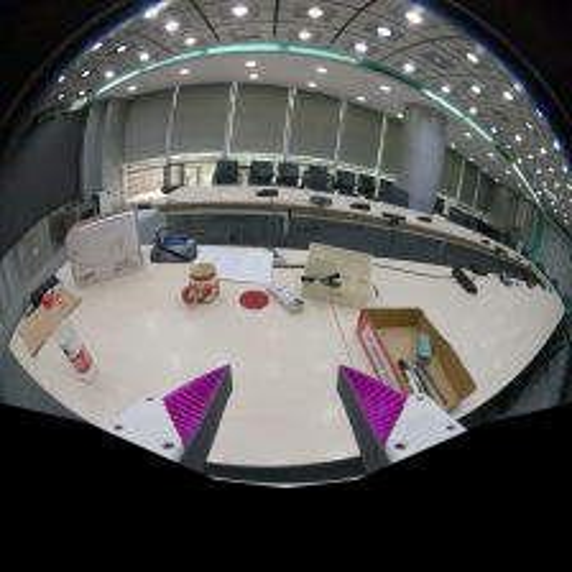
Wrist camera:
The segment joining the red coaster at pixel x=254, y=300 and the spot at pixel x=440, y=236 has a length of 2.375 m.
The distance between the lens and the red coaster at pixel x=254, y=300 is 0.662 m.
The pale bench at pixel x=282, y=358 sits 0.495 m from the camera.
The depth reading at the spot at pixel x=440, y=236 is 2.045 m.
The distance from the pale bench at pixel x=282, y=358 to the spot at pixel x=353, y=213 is 1.739 m.
